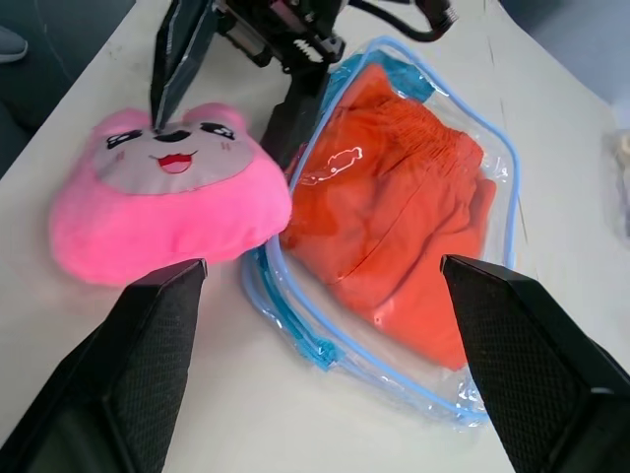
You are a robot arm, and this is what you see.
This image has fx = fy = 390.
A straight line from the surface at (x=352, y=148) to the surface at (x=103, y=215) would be 0.154 meters long.
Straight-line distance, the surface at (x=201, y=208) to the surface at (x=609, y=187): 0.640 meters.
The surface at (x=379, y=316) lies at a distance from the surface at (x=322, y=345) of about 0.040 meters.
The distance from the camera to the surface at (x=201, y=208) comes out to 0.132 meters.
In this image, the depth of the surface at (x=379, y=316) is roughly 0.217 meters.
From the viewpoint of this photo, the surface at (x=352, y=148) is 0.240 meters away.
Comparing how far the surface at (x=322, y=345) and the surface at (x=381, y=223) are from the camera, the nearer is the surface at (x=322, y=345).
